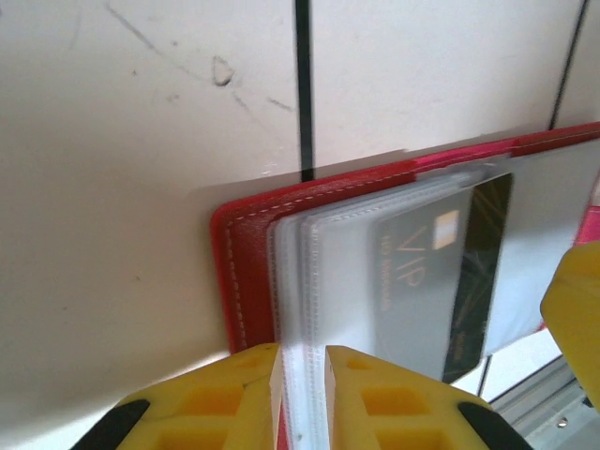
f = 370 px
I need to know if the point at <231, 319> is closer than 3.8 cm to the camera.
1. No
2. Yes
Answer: 1
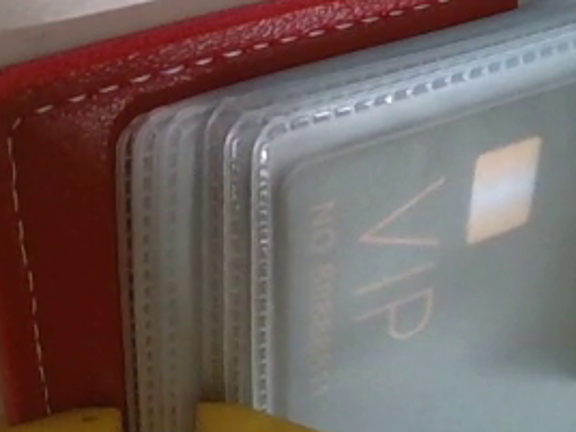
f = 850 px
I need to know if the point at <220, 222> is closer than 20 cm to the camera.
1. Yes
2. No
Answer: 1
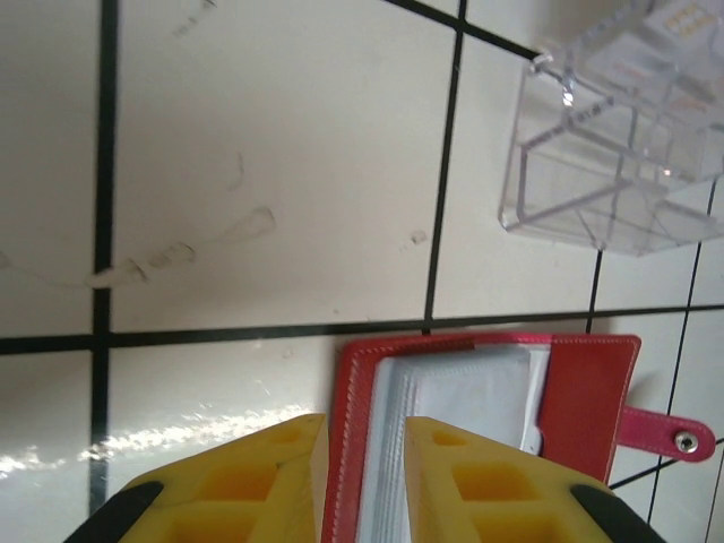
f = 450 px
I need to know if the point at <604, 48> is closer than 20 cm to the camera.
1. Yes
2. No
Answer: 1
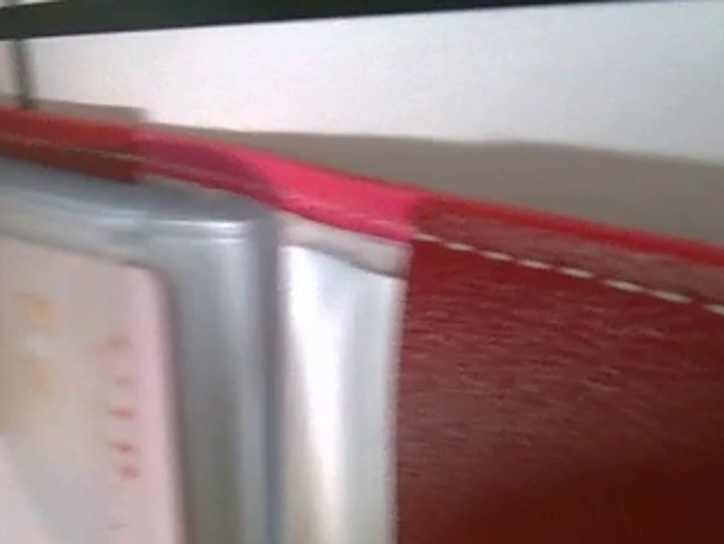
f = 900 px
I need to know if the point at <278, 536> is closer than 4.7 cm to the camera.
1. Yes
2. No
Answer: 2
